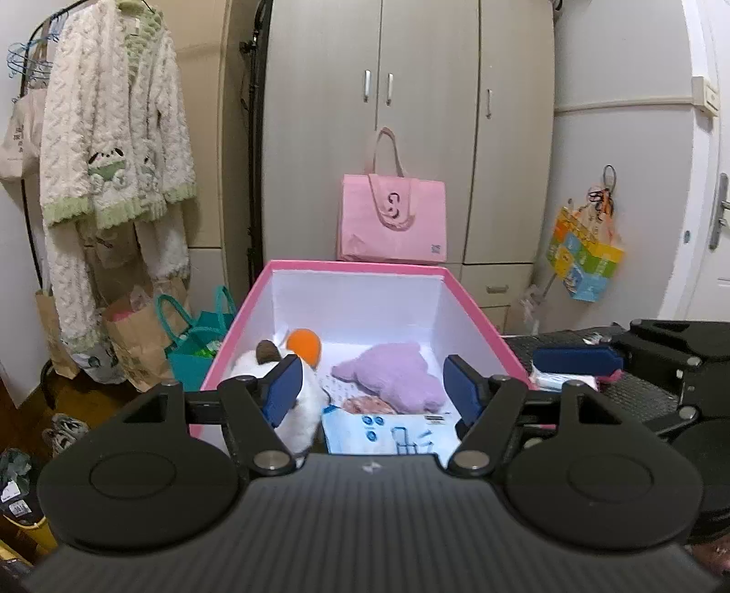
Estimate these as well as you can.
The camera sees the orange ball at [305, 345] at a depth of 35.2 cm.
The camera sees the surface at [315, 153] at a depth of 96.9 cm.
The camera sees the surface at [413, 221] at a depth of 98.0 cm.
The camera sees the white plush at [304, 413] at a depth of 20.2 cm.
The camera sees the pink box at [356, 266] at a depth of 37.7 cm.
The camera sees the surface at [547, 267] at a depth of 119.8 cm.
